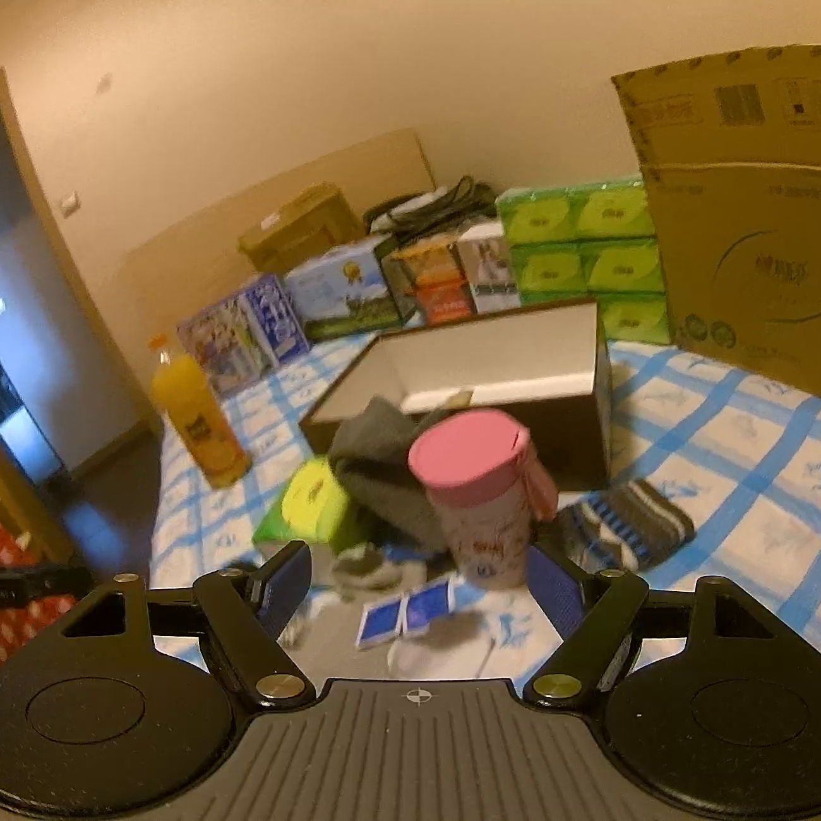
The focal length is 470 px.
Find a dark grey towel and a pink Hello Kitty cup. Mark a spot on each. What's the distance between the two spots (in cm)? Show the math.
Dark grey towel: pixel (368, 454), depth ~ 43.8 cm
Pink Hello Kitty cup: pixel (480, 472), depth ~ 33.9 cm
Difference across the image ~ 9.2 cm
Depth difference = 43.8 - 33.9 = 9.9 cm
Total distance = sqrt(difference across the image**2 + depth difference**2) = sqrt(9.2**2 + 9.9**2) = 13.5 cm
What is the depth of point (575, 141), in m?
1.133
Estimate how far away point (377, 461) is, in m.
0.452
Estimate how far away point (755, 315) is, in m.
0.453
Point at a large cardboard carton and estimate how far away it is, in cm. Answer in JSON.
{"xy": [810, 309], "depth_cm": 37.0}
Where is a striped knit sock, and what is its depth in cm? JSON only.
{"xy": [628, 525], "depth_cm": 37.7}
